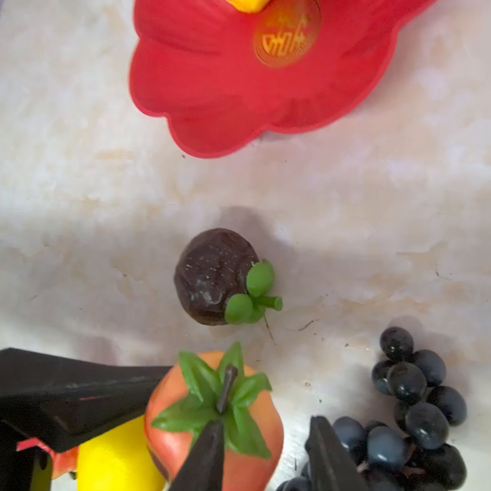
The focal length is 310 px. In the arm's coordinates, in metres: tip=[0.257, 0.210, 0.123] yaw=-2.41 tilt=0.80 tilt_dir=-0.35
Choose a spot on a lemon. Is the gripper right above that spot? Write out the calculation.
Lemon: pixel (118, 477)
Going straight down, the gripper lands at: (346, 387)
Gap right in the image ≈ -0.130 m
Gap up in the image ≈ -0.051 m
Image right, in the arm's axes = (cos(yaw), sin(yaw)) = (cos(-2.41), sin(-2.41)) = (-0.744, -0.668)
Image up, in the arm's axes = (-sin(yaw), cos(yaw)) = (0.668, -0.744)
Move = gap right · image right + gap up · image up = -0.130 · (-0.744, -0.668) + (-0.051) · (0.668, -0.744) = (0.063, 0.125) m
Goal = tip + move = (0.257, 0.210) + (0.063, 0.125) = (0.320, 0.335) m
Length of the move = √(0.063² + 0.125²) = 0.140 m
Lined up (within 0.02 m)? 0.140 ≥ 0.02, so no
